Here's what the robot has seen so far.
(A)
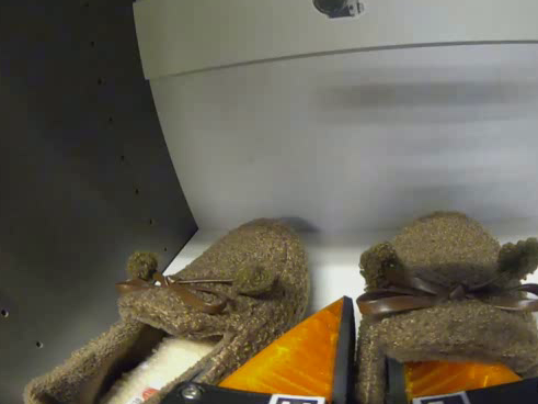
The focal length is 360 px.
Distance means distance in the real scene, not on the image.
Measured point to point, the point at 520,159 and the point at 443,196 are 2.5 inches apart.
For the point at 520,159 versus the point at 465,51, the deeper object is the point at 520,159.
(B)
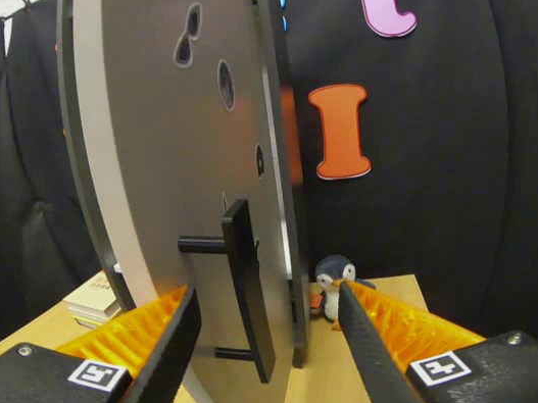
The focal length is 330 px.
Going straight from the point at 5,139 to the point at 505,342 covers 56.3 inches.
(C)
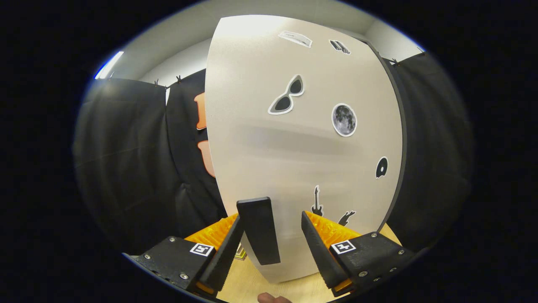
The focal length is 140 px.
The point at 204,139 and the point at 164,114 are 19.3 inches apart.
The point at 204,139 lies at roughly 27.9 inches from the camera.
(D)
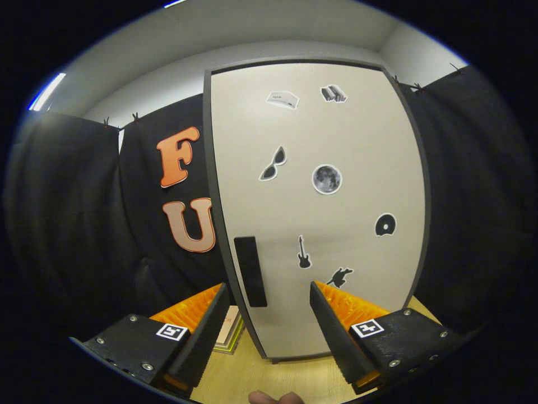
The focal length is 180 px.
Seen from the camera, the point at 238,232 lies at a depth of 10.5 inches.
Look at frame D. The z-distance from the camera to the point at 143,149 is 29.8 inches.
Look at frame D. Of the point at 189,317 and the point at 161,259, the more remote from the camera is the point at 161,259.
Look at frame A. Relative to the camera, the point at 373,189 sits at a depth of 9.9 inches.
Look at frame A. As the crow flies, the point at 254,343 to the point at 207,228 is 8.0 inches.
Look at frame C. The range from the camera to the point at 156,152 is 27.1 inches.
